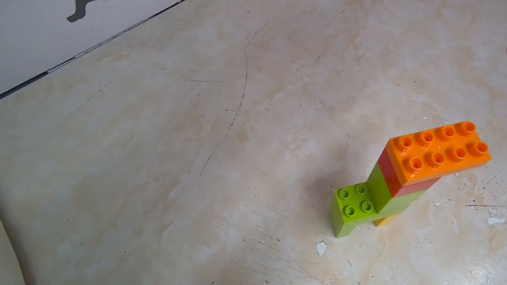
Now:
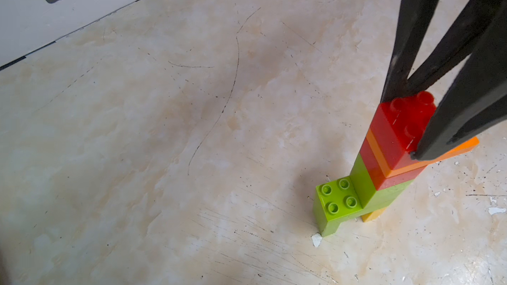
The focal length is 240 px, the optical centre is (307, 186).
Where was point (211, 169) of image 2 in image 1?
[221, 179]
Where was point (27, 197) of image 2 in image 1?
[51, 206]
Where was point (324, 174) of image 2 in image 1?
[329, 185]
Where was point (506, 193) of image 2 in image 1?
[505, 204]
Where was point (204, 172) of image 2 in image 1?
[215, 182]
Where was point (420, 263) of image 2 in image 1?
[421, 272]
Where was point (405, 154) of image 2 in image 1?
moved
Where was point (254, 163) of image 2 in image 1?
[262, 174]
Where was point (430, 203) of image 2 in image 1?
[431, 213]
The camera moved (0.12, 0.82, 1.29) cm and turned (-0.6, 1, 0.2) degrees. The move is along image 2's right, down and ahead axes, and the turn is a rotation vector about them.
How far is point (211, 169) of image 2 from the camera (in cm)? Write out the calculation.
In image 1: (221, 179)
Lens distortion: small
With the camera's turn undone = (221, 179) rotated by (0.6, -1, -0.2) degrees = (216, 177)
Shift in y = 177 - 169 = 8 px, too small to triangulate
Estimated depth: about 27.2 cm
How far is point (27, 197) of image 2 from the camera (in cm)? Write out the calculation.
In image 1: (51, 206)
Lens distortion: small
With the camera's turn undone = (51, 206) rotated by (0.6, -1, -0.2) degrees = (42, 205)
Shift in x = 42 - 27 = 15 px
Pixels from centre = 42 - 307 = -265 px
Depth = (focal length * move right - pixels from centre * move ahead) / shift = (240 * 0.12 - (-265) * 1.29) / 15 = (28.8 - (-341.85)) / 15 = 370.65 / 15 = 24.7 cm
